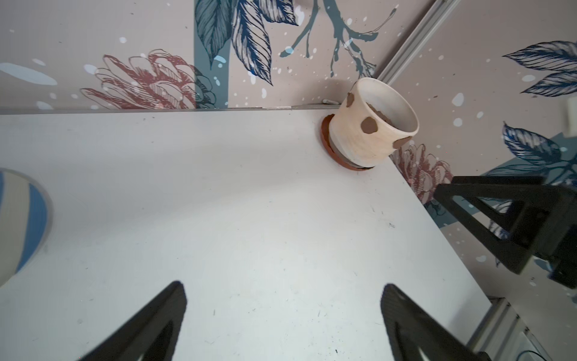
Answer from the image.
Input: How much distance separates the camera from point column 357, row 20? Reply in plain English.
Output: The z-distance from the camera to point column 357, row 20 is 57.8 cm.
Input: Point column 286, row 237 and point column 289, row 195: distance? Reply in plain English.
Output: Measured point to point, point column 286, row 237 and point column 289, row 195 are 9.8 cm apart.
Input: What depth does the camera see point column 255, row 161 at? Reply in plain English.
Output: Point column 255, row 161 appears at a camera distance of 50.4 cm.
